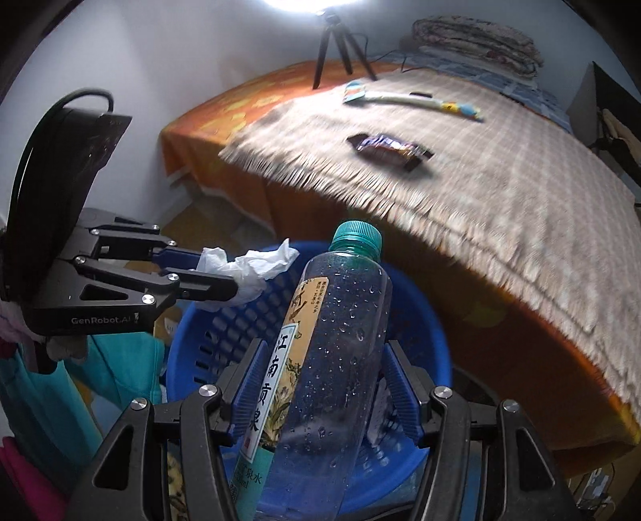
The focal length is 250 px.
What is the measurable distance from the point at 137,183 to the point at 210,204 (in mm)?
278

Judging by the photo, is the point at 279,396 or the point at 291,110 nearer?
the point at 279,396

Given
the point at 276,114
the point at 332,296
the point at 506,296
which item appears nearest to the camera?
the point at 332,296

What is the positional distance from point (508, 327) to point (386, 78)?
52.6 cm

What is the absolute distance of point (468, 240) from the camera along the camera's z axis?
6.39 inches

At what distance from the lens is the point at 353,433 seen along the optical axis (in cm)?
8.7

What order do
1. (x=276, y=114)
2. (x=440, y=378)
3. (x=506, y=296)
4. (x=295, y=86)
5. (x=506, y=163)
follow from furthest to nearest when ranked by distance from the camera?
(x=295, y=86)
(x=276, y=114)
(x=506, y=163)
(x=440, y=378)
(x=506, y=296)

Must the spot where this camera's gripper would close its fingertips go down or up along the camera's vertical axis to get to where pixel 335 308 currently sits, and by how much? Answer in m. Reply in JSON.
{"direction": "up", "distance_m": 0.023}

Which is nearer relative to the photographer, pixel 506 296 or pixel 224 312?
pixel 506 296

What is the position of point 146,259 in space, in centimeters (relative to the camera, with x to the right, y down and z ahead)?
(-13.1, -1.4, 14.9)

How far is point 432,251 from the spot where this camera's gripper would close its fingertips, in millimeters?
106

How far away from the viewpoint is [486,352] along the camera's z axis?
18.9 cm

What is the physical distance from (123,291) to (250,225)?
1.958ft

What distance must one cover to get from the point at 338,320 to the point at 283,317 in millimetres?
240

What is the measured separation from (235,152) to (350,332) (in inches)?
11.70

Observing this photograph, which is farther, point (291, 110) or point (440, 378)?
point (291, 110)

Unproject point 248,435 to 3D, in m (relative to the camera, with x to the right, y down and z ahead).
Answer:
(-0.031, 0.066, 0.085)

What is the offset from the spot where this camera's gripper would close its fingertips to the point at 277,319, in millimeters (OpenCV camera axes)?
(-62, 19, 203)

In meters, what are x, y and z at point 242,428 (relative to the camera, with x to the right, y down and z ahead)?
(-0.029, 0.055, 0.076)

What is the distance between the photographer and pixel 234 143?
0.29 metres

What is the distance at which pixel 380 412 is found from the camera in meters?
0.26

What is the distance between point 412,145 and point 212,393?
245mm

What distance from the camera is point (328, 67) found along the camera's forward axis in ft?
1.79

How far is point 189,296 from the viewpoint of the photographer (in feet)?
0.45

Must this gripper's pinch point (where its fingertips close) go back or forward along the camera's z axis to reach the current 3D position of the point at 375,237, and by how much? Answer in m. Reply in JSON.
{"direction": "forward", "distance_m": 0.020}

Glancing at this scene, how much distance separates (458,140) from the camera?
230 mm

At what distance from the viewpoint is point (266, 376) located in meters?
0.10
